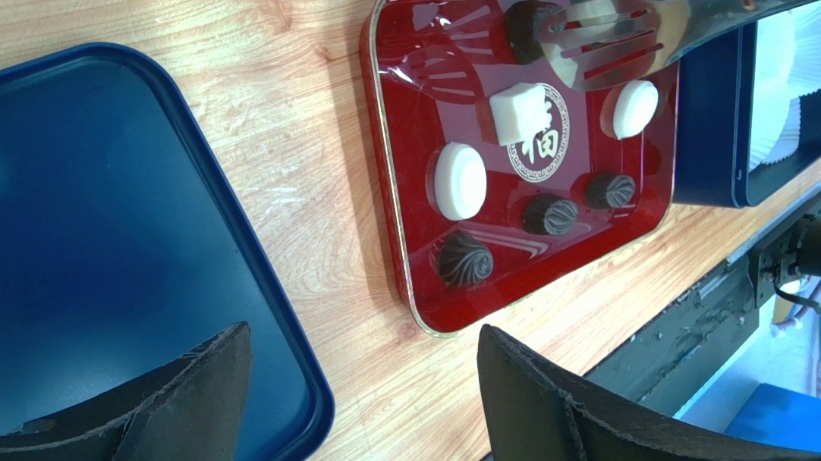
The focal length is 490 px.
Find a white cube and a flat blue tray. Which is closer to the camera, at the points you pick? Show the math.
White cube: pixel (518, 111), depth ≈ 25.3 cm
Flat blue tray: pixel (45, 228), depth ≈ 16.5 cm
Compare the depths: 16.5 < 25.3
Answer: flat blue tray
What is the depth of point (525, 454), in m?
0.10
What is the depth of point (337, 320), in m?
0.24
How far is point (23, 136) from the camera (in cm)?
15.6
